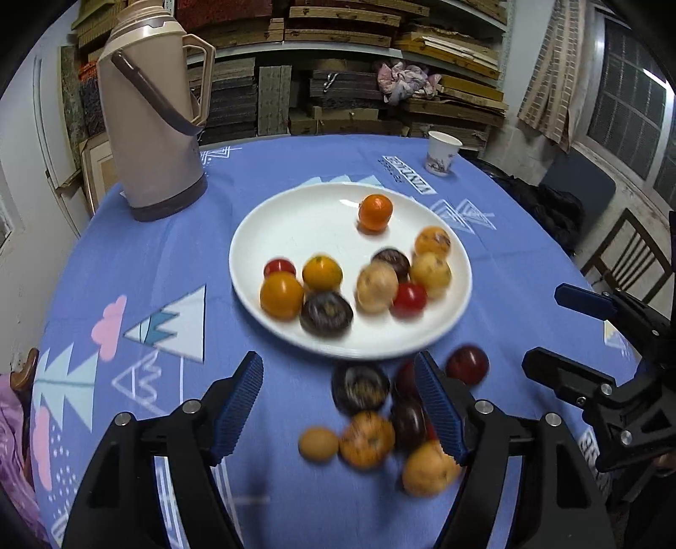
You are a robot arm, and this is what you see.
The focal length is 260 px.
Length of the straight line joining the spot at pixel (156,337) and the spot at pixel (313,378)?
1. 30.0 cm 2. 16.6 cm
2
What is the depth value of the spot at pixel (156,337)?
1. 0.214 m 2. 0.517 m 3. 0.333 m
1
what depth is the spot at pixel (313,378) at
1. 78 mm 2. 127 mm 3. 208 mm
3
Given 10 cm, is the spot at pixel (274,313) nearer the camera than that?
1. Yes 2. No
2
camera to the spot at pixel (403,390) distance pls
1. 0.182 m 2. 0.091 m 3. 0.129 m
1
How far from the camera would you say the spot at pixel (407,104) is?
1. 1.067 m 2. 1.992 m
1
